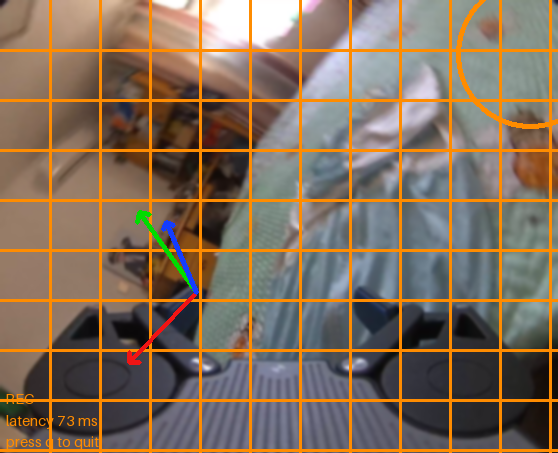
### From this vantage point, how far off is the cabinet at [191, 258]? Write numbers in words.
One hundred seventy-five centimetres.

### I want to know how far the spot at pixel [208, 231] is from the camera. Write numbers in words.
Two hundred thirteen centimetres.

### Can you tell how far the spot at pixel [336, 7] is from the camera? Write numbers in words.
One hundred sixty-four centimetres.

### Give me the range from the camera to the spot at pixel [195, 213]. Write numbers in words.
One hundred ninety-seven centimetres.

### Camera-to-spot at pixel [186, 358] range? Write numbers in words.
Six centimetres.

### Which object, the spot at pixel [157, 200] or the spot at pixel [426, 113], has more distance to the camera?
The spot at pixel [157, 200].

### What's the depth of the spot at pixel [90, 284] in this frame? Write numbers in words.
One hundred sixty-four centimetres.

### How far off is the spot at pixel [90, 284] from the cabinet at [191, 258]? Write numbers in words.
Ninety-three centimetres.

